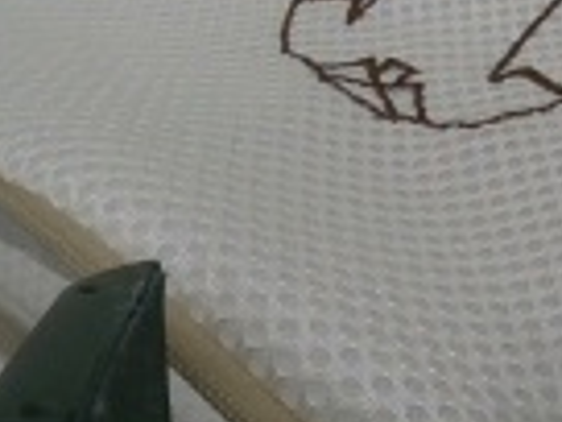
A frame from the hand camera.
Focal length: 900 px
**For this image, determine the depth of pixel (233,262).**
Approximately 12.9 cm

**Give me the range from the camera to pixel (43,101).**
Approximately 17.1 cm

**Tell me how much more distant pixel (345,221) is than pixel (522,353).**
Approximately 3.2 cm

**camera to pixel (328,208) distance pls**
Approximately 15.0 cm

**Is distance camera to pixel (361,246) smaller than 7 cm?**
No

